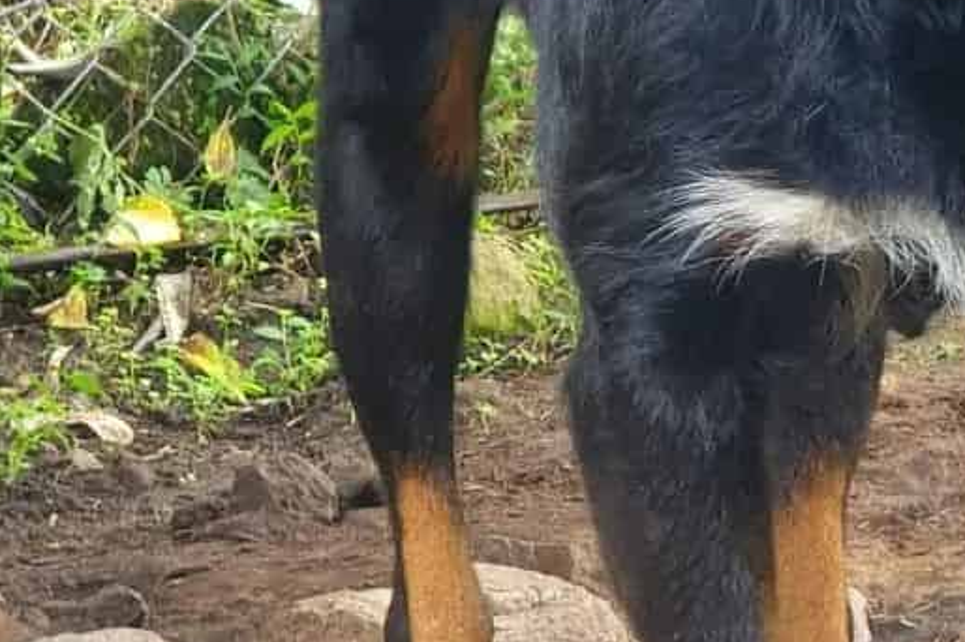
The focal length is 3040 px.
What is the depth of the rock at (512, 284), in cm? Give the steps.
Edges: (507, 230), (507, 341)
Actual size ≈ 22.0 cm
Apparent size = 341 - 230 = 111 px
Distance from the camera = focal length * actual size / apparent size = 3040 * 22.0 / 111 = 602.5 cm
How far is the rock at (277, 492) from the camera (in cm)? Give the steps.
Edges: (228, 486), (338, 494)
Actual size ≈ 18.6 cm
Apparent size = sqrt((338 - 228)^2 + (494 - 486)^2) = 110 px
Distance from the camera = focal length * actual size / apparent size = 3040 * 18.6 / 110 = 514.0 cm
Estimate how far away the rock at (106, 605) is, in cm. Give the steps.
Edges: (62, 614), (150, 611)
Actual size ≈ 13.1 cm
Apparent size = sqrt((150 - 62)^2 + (614 - 611)^2) = 88 px
Distance from the camera = focal length * actual size / apparent size = 3040 * 13.1 / 88 = 452.5 cm
